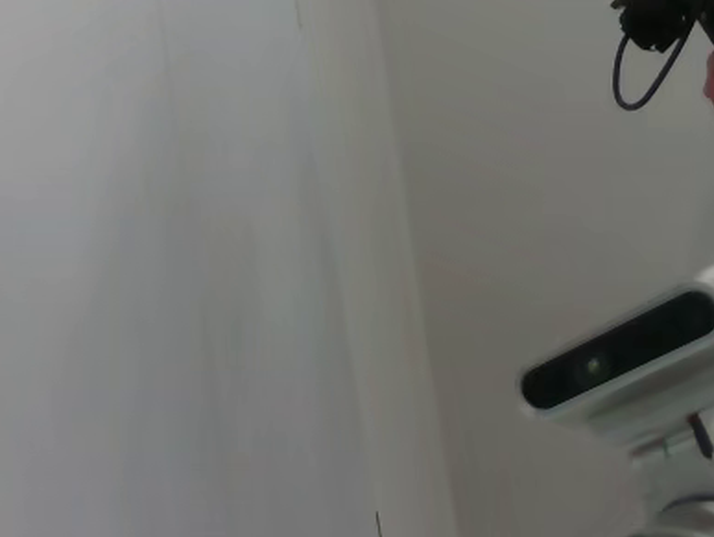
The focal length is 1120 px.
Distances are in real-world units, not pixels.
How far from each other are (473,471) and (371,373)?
34.1cm

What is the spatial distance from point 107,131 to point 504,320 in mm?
884

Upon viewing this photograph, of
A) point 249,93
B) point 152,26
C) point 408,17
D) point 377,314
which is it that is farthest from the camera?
point 408,17

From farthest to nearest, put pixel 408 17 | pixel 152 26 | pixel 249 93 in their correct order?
pixel 408 17 → pixel 249 93 → pixel 152 26

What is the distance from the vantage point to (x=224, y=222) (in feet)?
3.44

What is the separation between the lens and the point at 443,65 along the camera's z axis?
1.70 metres

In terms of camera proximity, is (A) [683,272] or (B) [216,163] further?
(A) [683,272]

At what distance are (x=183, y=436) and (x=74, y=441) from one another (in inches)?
6.11

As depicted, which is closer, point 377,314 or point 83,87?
point 83,87

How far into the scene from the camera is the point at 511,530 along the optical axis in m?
1.61

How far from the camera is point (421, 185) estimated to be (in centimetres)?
169.4

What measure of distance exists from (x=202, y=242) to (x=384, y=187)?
2.080 feet

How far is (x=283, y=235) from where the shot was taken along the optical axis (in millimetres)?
1188

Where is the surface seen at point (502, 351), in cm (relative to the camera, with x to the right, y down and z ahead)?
(21.0, 12.0, 163.3)

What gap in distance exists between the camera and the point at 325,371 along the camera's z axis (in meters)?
1.23

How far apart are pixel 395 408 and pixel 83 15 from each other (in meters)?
0.74

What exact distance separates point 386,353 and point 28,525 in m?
0.81

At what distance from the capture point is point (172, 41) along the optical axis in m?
1.02

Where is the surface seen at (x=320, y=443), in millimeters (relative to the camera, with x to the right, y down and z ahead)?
(-38, 184, 1170)

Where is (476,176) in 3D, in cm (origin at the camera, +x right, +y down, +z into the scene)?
(17.5, -13.5, 166.5)

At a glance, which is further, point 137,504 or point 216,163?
point 216,163

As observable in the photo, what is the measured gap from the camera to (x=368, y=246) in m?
1.47

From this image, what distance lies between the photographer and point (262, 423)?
104.1 centimetres
